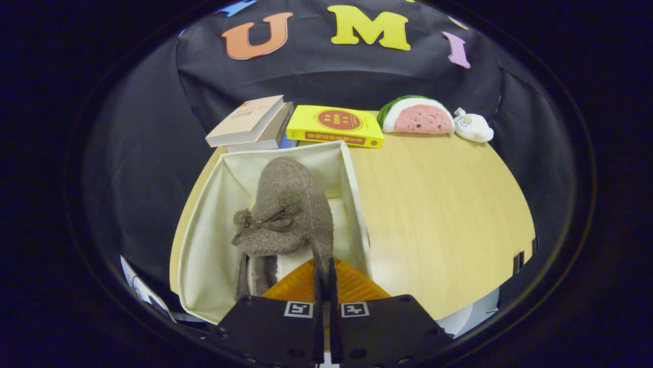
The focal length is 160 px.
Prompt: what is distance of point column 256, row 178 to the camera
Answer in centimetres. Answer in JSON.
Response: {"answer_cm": 24.6}

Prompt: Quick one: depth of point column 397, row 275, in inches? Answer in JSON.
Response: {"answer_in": 8.8}

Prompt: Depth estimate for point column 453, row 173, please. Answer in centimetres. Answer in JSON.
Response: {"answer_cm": 37.8}

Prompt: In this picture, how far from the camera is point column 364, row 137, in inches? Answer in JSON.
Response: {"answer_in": 16.6}

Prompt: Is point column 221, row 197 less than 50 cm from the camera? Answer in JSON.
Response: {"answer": true}

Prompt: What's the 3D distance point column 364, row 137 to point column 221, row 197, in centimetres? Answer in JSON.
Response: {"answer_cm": 37.4}

